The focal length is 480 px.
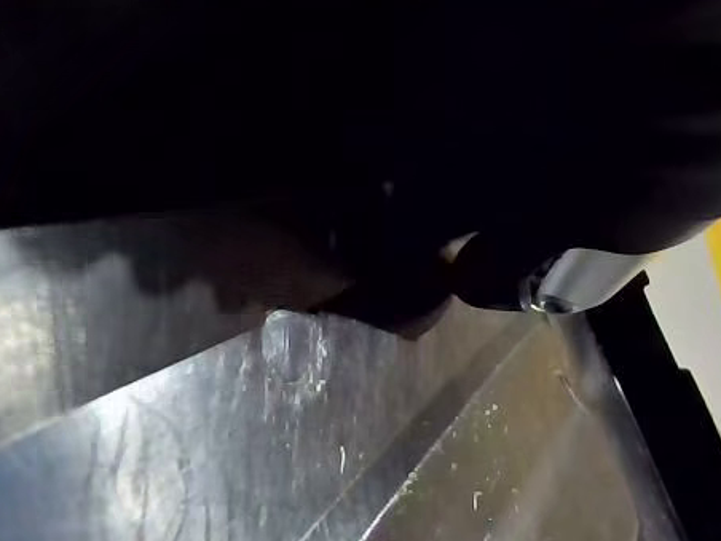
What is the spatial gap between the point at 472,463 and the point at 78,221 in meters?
0.08

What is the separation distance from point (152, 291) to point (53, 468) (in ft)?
0.07

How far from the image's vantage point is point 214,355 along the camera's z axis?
6.4 centimetres

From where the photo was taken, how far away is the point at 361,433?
0.256 ft

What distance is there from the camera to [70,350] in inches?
2.10

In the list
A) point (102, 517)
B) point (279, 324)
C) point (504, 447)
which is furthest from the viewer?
point (504, 447)

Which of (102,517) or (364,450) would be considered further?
(364,450)

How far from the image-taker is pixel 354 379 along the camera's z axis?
0.08 m

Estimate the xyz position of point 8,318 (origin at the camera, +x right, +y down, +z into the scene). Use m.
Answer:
(-0.037, 0.005, 0.050)

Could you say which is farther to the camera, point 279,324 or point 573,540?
point 573,540

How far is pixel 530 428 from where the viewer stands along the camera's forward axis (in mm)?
118

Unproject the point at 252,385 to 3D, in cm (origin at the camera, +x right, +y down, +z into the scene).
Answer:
(-1.5, 1.6, 6.6)

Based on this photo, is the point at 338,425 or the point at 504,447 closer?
the point at 338,425

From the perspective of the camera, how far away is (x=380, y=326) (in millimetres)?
87

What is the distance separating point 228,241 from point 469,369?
0.06 meters

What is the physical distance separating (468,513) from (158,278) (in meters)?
0.07

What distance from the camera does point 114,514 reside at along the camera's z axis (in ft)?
0.17

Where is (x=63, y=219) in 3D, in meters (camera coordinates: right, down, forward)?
(-0.035, -0.006, 0.056)

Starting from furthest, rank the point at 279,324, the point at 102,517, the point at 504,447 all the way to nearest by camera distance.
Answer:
the point at 504,447, the point at 279,324, the point at 102,517

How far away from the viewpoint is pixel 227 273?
0.224ft

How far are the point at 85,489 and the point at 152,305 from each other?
22 mm

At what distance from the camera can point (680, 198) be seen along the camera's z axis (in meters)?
0.06

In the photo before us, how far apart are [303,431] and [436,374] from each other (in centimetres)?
3.6
